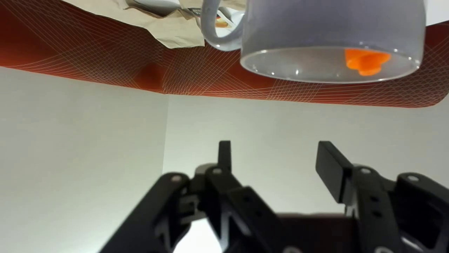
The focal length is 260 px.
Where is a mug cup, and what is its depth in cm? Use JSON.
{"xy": [326, 24], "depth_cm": 11.2}
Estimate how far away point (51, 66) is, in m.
0.959
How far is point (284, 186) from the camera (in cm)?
141.5
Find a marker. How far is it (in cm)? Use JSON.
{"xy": [366, 62], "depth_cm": 13.2}
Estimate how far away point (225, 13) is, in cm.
37.2
